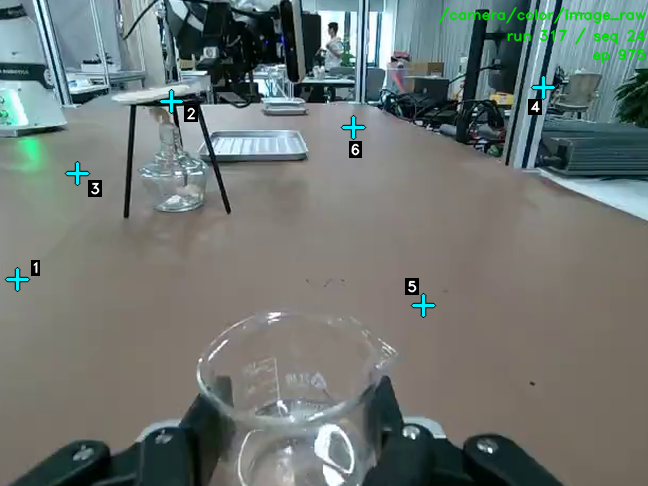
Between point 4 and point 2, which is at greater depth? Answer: Point 4
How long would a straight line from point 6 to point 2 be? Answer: 75.0cm
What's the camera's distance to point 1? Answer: 33.2cm
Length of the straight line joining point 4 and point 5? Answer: 50.8cm
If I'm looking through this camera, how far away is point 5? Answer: 30.5cm
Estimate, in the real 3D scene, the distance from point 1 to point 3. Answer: 36.7cm
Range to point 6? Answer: 111.3cm
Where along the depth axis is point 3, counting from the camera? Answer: 64.2cm
